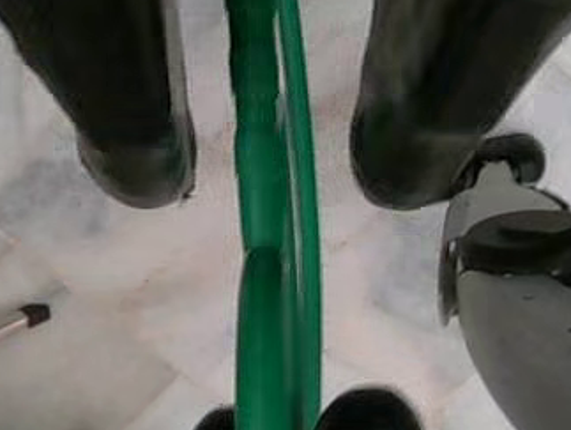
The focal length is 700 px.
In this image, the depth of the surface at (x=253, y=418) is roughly 8 centimetres.
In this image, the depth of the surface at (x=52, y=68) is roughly 8 centimetres.
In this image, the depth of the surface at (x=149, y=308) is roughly 85 centimetres.
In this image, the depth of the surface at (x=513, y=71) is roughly 9 centimetres.
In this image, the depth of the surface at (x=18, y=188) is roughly 79 centimetres.
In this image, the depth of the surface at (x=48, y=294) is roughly 84 centimetres.
